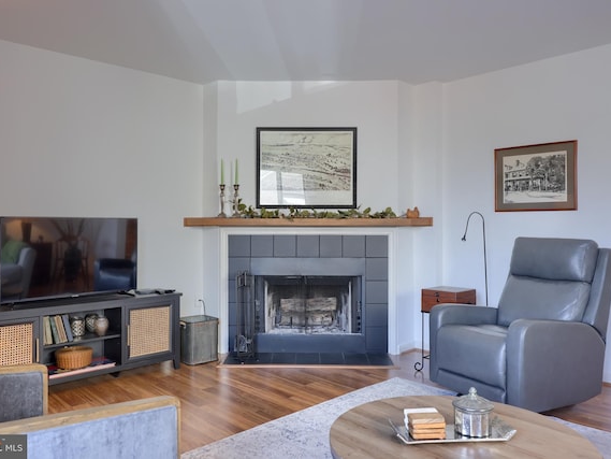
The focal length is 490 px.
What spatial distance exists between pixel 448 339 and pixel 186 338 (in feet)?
6.99

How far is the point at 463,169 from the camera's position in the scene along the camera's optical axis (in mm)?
4626

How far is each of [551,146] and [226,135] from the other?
278cm

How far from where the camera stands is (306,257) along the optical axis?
441 cm

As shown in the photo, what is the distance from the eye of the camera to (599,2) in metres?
3.00

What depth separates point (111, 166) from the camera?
413cm

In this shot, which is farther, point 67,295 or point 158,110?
point 158,110

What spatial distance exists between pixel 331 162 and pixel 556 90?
1.93 metres

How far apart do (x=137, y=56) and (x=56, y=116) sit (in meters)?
0.79

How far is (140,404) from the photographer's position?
1359 millimetres

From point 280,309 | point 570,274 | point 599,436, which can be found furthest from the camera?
point 280,309

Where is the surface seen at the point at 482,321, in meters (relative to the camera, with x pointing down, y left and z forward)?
(0.64, -1.23, 3.46)

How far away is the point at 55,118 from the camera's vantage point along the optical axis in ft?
12.5

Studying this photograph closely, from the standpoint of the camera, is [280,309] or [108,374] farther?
[280,309]

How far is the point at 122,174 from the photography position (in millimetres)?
4210

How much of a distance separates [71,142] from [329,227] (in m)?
2.24

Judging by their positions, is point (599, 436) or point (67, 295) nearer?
point (599, 436)

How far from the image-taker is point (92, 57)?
3.94 meters

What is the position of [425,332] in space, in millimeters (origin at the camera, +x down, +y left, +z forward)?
(976, -1137, 4686)

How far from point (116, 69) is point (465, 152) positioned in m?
3.19

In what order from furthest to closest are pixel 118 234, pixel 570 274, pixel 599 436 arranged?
pixel 118 234 → pixel 570 274 → pixel 599 436

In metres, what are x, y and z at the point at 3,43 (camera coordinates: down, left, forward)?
(-1.35, 2.19, 3.53)

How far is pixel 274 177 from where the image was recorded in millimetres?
4538
